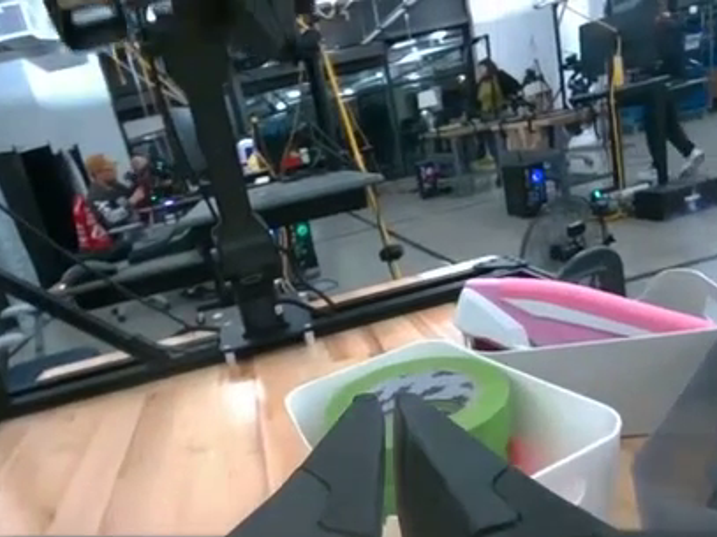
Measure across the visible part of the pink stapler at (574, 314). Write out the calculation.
Real size ≈ 16.1 cm
Edges: (457, 314), (687, 314)
Apparent size = 687 - 457 = 230 px
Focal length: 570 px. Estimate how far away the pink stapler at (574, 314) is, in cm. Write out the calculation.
Depth = focal length × real size / apparent size = 570 × 16.1 / 230 = 39.9 cm
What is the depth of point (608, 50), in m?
3.763
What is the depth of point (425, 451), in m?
0.079
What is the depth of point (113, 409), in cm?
68.5
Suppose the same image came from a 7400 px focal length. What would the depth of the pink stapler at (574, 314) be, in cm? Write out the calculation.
Depth = focal length × real size / apparent size = 7400 × 16.1 / 230 = 518.0 cm
